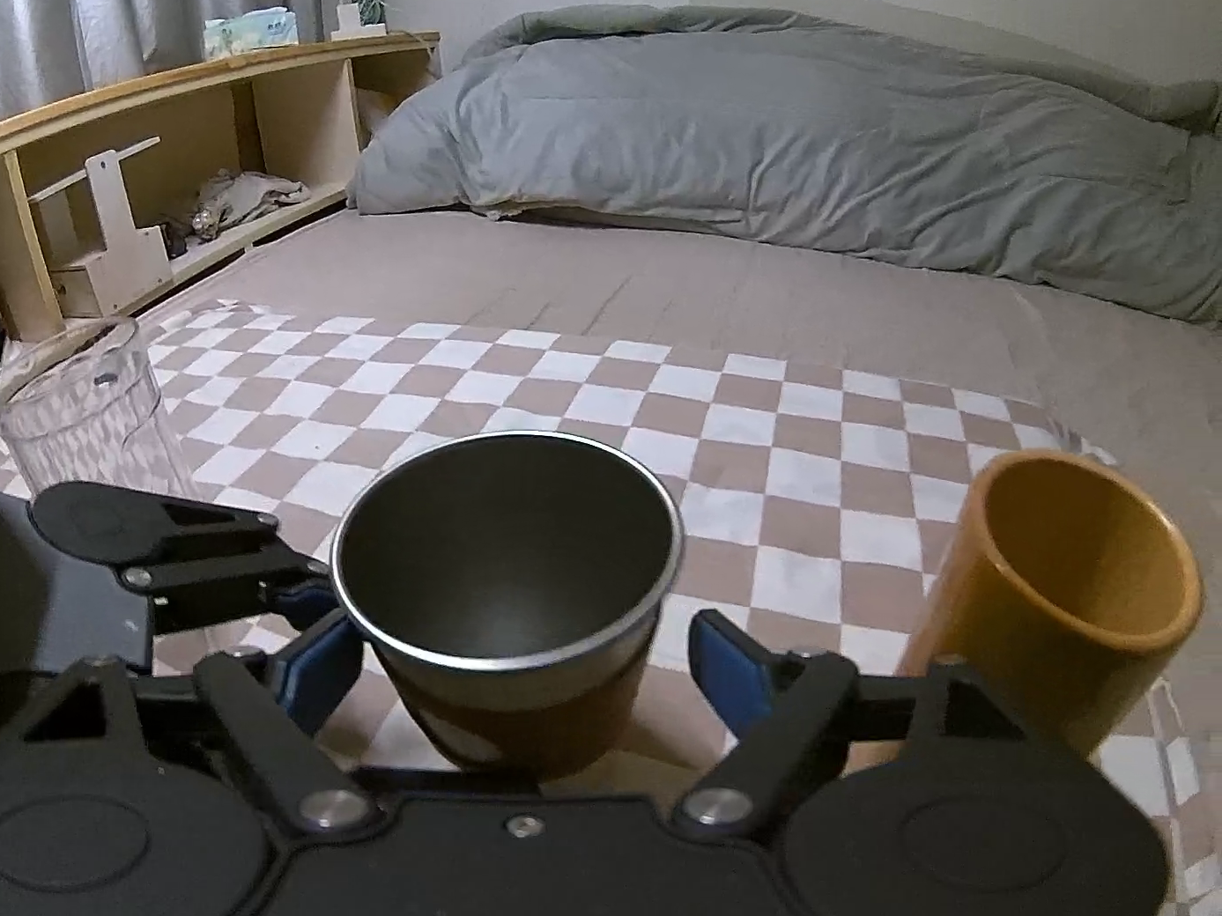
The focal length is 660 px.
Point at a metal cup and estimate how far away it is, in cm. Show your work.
Pixel: (509, 604)
Opposite edges: (439, 752), (547, 433)
Size in the image = sqrt((547 - 439)^2 + (752 - 433)^2) = 337 px
Physical size: about 8.8 cm
Depth = focal length * physical size / size in the image = 660 * 8.8 / 337 = 17.2 cm
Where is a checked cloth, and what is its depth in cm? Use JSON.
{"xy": [782, 446], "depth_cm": 34.3}
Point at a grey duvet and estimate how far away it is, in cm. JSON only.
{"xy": [826, 137], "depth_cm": 82.3}
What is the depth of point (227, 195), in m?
0.94
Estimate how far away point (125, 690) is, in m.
0.07
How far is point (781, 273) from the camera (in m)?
0.79
